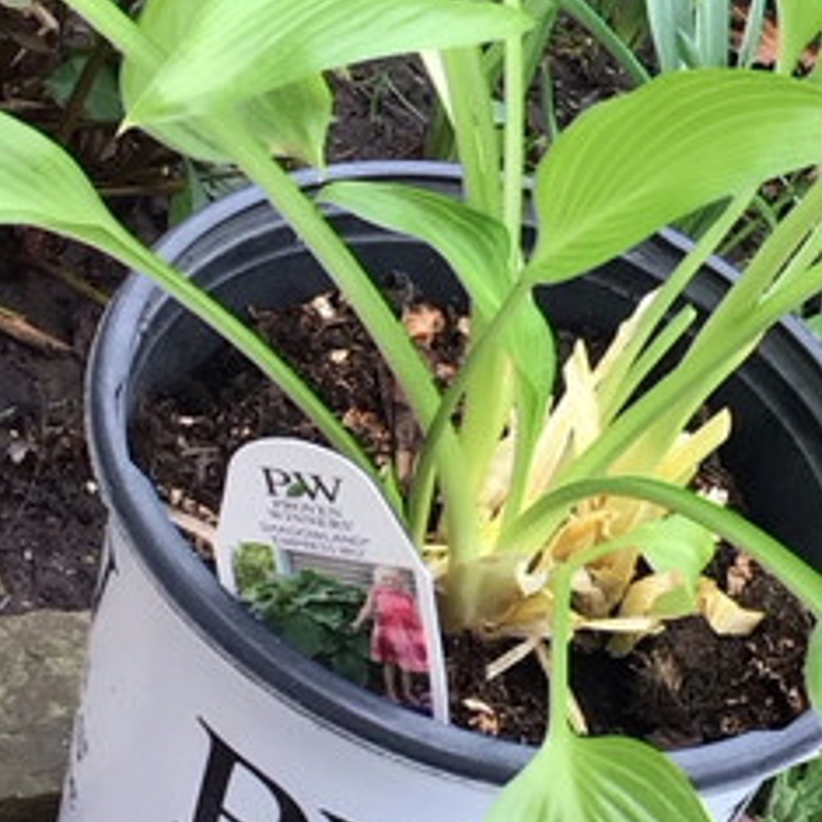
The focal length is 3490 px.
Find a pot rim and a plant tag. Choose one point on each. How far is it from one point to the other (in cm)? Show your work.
Pot rim: pixel (309, 673), depth ≈ 87.4 cm
Plant tag: pixel (330, 571), depth ≈ 90.3 cm
Offset in the image plane ≈ 2.3 cm
Depth offset = 90.3 − 87.4 = 2.9 cm
Distance = √(offset in the image plane² + depth offset²) = √(2.3² + 2.9²) = 3.7 cm
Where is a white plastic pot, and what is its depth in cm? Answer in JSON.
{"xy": [344, 760], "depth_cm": 89.2}
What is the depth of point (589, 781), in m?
0.84
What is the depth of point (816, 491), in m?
1.01
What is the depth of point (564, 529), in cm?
99.4
